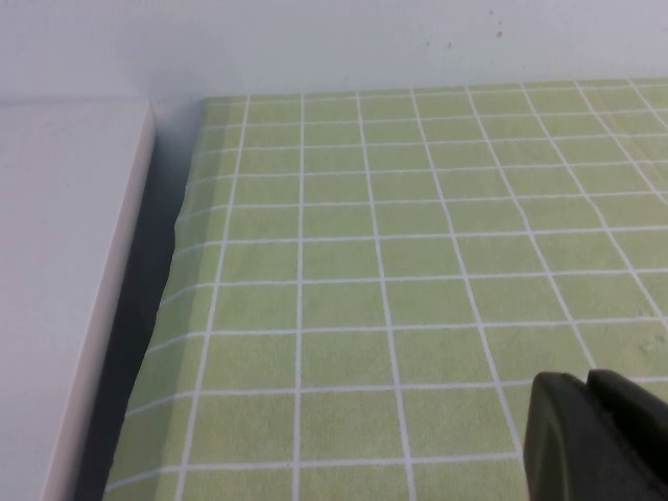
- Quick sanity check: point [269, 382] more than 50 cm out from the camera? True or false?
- False.
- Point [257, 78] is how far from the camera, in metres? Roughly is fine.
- Roughly 0.56 m.
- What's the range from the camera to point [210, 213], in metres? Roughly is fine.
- Roughly 0.43 m.
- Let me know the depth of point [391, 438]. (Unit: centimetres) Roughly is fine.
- Roughly 29 cm.
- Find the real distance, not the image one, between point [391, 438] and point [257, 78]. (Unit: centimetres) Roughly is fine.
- Roughly 38 cm.
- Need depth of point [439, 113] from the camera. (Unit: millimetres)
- Roughly 533 mm.
